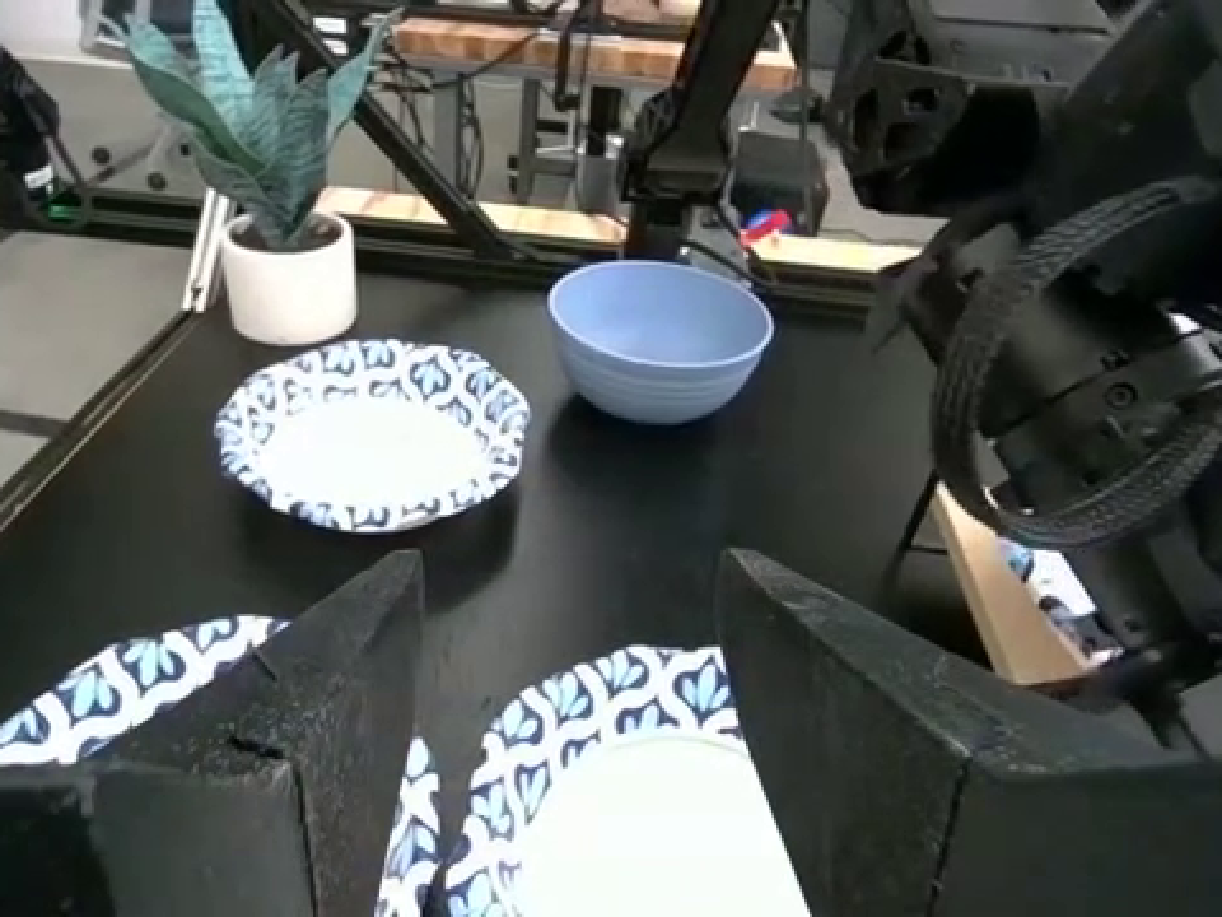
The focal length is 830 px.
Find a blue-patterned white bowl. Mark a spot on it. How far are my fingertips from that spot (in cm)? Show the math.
Where the fingertips would meet: at (591, 599), depth: about 10.9 cm
Blue-patterned white bowl: at (372, 431), depth: about 54.5 cm
Forward = object depth - fingertip depth = 54.5 - 10.9 = 43.6 cm
Right of the fingertips: about -10.1 cm
Down from the fingertips: about -3.6 cm
Total distance = sqrt(forward^2 + right^2 + down^2) = sqrt(43.6^2 + (-10.1)^2 + (-3.6)^2) = 44.9 cm
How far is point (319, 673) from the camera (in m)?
0.07
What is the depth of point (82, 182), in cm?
84.6
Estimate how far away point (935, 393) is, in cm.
21.9
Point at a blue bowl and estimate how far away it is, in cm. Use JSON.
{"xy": [660, 327], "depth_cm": 62.1}
